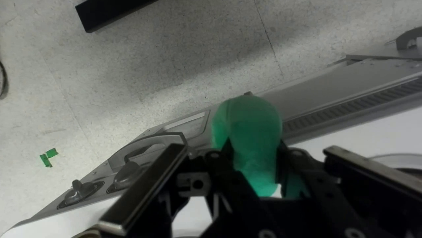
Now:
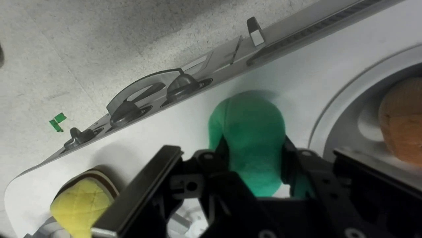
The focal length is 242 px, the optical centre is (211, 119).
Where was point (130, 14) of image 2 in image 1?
[137, 66]
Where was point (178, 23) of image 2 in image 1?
[180, 79]
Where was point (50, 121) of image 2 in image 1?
[41, 156]
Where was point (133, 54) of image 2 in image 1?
[134, 100]
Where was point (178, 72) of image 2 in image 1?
[179, 137]
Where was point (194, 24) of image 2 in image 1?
[194, 80]
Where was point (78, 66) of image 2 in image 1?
[79, 106]
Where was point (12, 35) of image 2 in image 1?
[20, 72]
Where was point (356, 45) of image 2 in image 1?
hidden
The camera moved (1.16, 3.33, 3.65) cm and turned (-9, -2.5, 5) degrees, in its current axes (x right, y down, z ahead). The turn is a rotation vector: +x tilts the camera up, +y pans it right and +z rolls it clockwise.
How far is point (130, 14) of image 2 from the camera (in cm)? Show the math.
In image 1: (137, 66)
Lens distortion: small
Without the rotation = (137, 66) rotated by (9, 2.5, -5) degrees = (139, 32)
Shift in y = 32 - 14 = 18 px
Pixels from centre = 32 - 119 = -87 px
Depth = (focal length · move down - pixels from centre · move ahead) / shift = (242 · 3.33 - (-87) · 3.65) / 18 = (805.86 - (-317.55)) / 18 = 1123.41 / 18 = 62.4 cm
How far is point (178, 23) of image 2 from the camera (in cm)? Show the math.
In image 1: (180, 79)
Lens distortion: small
Without the rotation = (180, 79) rotated by (9, 2.5, -5) degrees = (185, 41)
Shift in y = 41 - 23 = 18 px
Pixels from centre = 41 - 119 = -78 px
Depth = (focal length · move down - pixels from centre · move ahead) / shift = (242 · 3.33 - (-78) · 3.65) / 18 = (805.86 - (-284.7)) / 18 = 1090.56 / 18 = 60.6 cm
